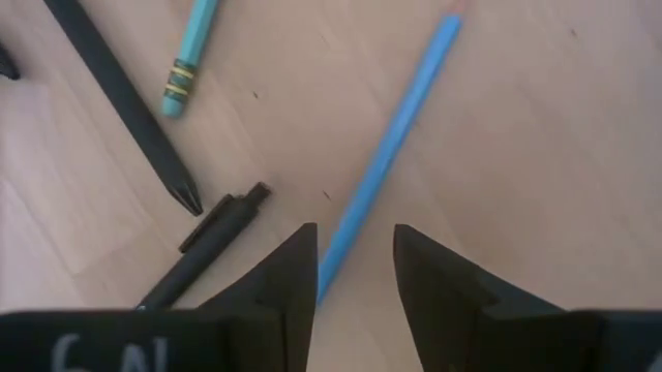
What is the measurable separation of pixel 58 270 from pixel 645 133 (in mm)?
232

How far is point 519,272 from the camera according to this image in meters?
0.125

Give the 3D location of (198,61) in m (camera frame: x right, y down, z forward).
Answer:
(-0.051, -0.047, 0.128)

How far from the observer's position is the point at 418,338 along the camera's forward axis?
9.0cm

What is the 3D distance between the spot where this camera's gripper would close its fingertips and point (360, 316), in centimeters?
3.9

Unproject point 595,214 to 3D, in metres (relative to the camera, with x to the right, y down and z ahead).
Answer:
(0.097, 0.011, 0.122)

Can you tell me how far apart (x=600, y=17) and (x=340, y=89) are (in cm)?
9.6

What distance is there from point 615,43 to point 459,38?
0.055 meters

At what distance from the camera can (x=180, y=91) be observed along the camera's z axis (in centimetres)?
12.5

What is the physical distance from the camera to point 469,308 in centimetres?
6.4

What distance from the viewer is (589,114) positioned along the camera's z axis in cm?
12.1

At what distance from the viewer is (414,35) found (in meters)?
0.123

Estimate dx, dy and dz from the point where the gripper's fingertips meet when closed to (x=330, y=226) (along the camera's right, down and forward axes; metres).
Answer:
(-0.011, -0.002, 0.019)

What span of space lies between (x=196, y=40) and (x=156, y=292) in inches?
3.78

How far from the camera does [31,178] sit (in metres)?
0.135

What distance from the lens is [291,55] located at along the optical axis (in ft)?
0.413

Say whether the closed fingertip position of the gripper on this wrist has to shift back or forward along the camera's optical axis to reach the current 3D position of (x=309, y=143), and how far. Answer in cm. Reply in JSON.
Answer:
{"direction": "forward", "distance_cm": 1.8}

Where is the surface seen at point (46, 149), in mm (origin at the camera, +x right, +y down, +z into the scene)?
(-115, -14, 134)

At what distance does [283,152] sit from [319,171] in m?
0.015

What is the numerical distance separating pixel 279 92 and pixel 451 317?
0.096 metres

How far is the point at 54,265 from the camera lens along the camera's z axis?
13.7cm

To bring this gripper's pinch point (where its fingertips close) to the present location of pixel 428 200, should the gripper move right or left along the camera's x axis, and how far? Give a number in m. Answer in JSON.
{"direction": "right", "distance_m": 0.026}
